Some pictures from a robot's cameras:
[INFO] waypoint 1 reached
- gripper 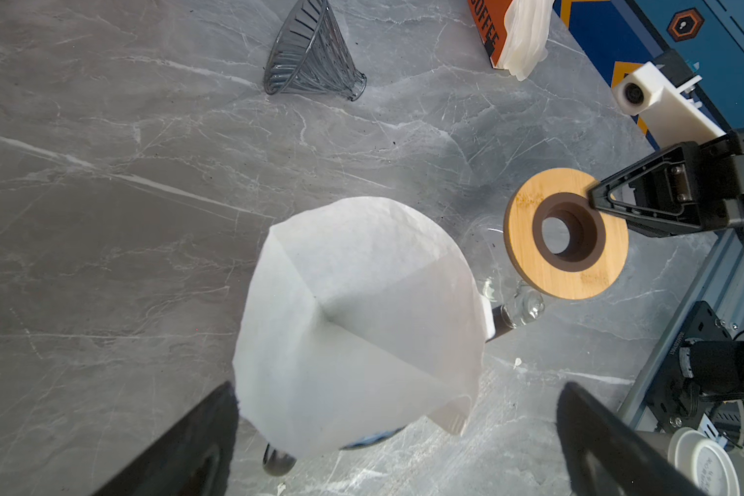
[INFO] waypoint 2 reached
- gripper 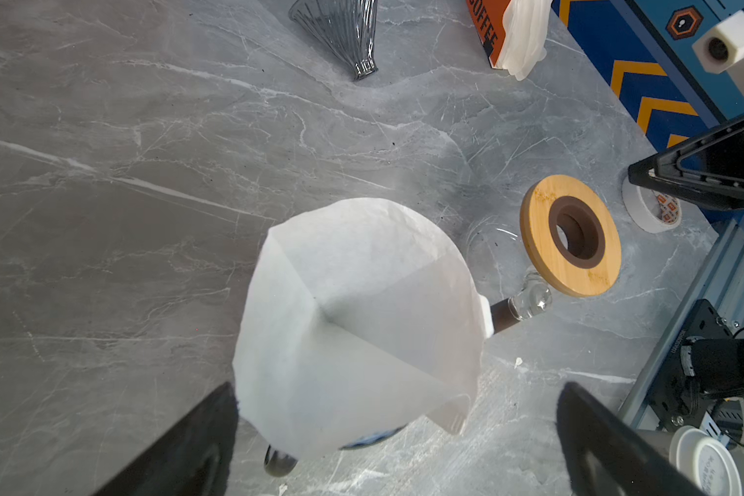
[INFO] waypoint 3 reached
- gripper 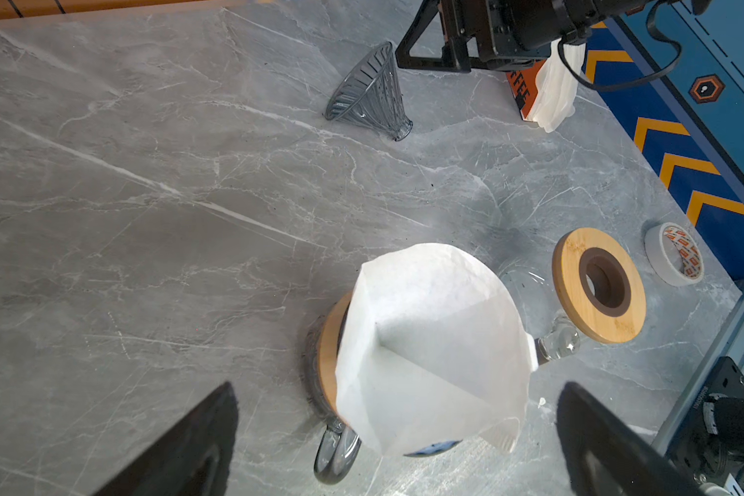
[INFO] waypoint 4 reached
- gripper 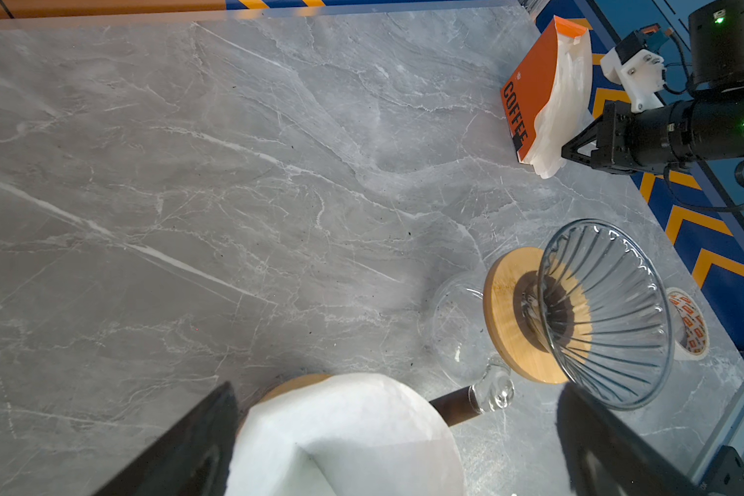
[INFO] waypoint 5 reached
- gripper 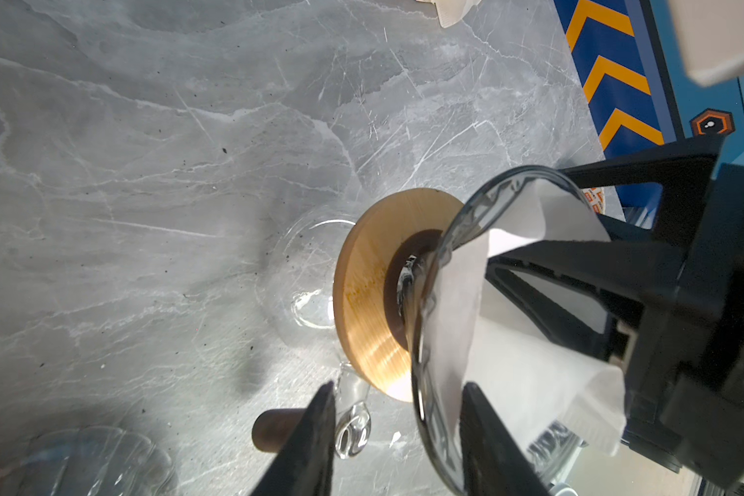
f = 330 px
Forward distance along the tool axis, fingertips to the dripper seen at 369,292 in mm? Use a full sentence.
Measured along the approach axis, the fingertips are short of the dripper seen at 369,292 by 59 mm.
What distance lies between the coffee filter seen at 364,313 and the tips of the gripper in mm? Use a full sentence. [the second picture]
From the end effector fingertips to the coffee filter seen at 364,313 it is 111 mm.
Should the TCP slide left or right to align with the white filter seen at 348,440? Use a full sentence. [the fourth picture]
Relative to my fingers, the white filter seen at 348,440 is on my left.
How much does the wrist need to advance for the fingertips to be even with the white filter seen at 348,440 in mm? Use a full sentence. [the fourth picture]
Projected onto the approach axis, the distance from the fingertips to the white filter seen at 348,440 comes to 50 mm.
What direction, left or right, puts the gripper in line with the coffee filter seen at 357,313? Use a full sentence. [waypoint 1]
To grasp the coffee filter seen at 357,313, the jaws have to slide left.
